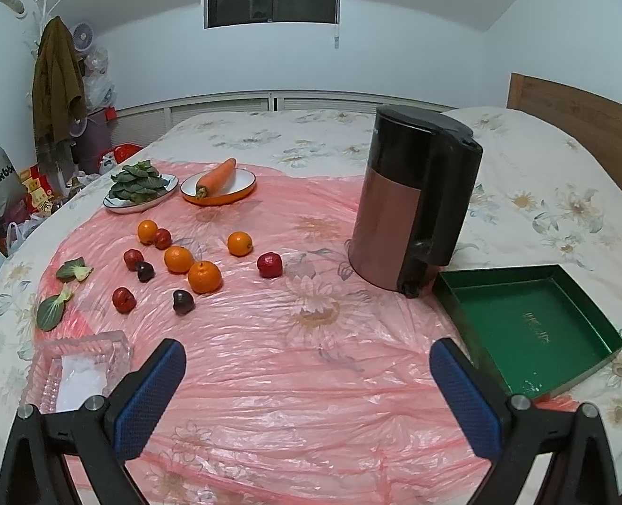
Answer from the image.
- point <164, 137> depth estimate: 43.1 inches.
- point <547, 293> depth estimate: 14.8 inches.
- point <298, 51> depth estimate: 64.2 inches.
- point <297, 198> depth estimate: 22.7 inches.
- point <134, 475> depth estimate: 6.2 inches.
